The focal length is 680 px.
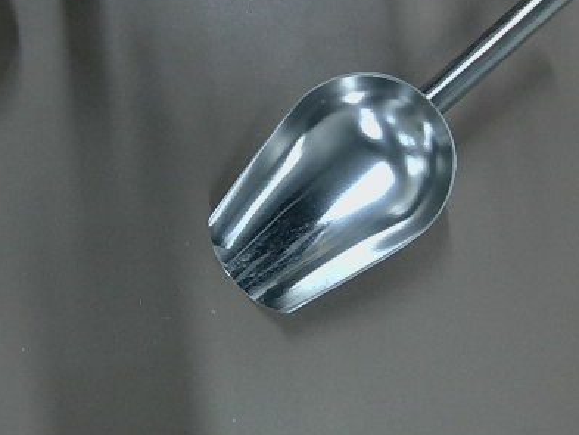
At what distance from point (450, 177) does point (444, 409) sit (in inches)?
5.26

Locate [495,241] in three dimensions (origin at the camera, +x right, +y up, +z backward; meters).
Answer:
(0.119, -0.014, -0.401)

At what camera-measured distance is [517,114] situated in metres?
0.407

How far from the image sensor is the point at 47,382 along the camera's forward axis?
393mm

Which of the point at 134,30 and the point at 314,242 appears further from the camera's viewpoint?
the point at 134,30

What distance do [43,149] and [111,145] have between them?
0.041 metres

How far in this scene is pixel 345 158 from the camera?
376 mm

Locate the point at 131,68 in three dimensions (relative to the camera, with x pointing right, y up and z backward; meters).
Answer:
(-0.096, 0.091, -0.409)

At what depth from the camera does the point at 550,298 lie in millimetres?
398

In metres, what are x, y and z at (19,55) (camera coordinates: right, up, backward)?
(-0.166, 0.100, -0.410)

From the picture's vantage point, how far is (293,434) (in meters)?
0.391

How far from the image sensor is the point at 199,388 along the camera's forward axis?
393 millimetres

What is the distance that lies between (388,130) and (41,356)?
238 millimetres

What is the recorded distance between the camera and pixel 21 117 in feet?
1.335

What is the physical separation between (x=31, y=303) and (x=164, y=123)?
133 mm

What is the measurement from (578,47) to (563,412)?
0.694 feet

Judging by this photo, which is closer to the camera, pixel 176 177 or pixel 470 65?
pixel 470 65

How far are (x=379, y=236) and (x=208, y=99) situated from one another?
13.2cm

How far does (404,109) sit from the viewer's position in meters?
0.367

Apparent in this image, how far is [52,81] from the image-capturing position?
1.341 ft

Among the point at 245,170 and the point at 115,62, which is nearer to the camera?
the point at 245,170
